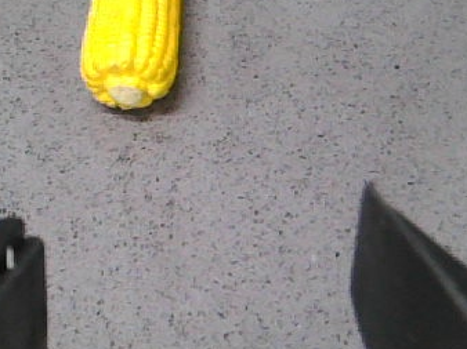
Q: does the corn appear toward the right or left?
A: Left.
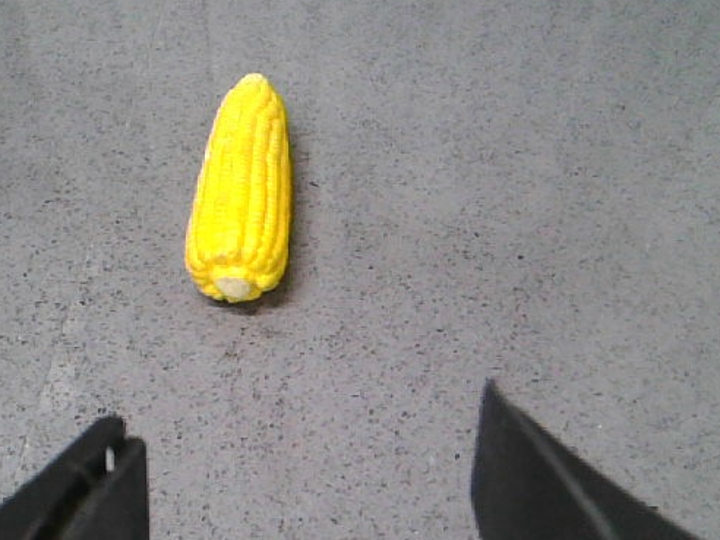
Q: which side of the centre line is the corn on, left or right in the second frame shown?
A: Left.
